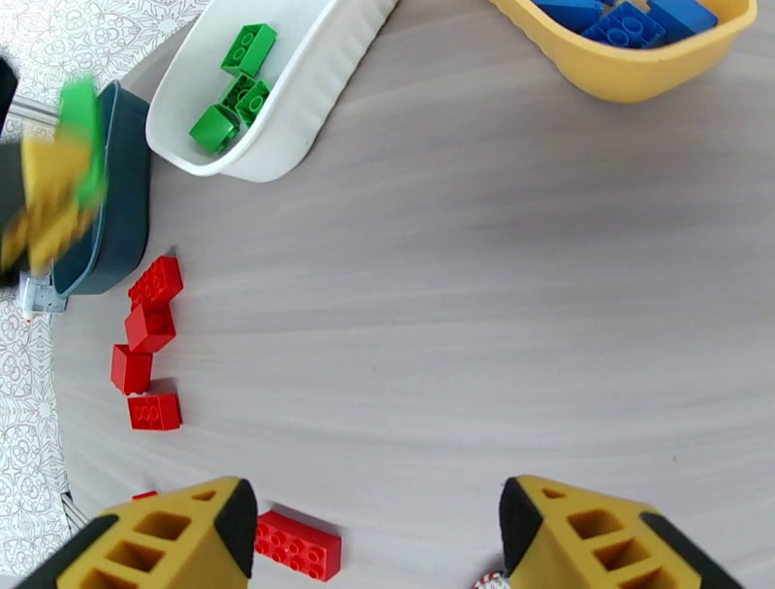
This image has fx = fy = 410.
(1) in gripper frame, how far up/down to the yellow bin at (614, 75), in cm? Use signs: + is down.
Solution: -11.2
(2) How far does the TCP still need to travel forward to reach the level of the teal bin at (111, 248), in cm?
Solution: 24.0
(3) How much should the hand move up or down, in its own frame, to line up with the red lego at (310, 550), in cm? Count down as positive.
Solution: +16.3
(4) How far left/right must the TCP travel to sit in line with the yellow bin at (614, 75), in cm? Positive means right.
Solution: +10.8
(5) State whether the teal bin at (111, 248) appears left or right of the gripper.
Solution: left
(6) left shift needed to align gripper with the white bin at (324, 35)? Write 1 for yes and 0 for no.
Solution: 1
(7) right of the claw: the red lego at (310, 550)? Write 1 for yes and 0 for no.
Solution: 0
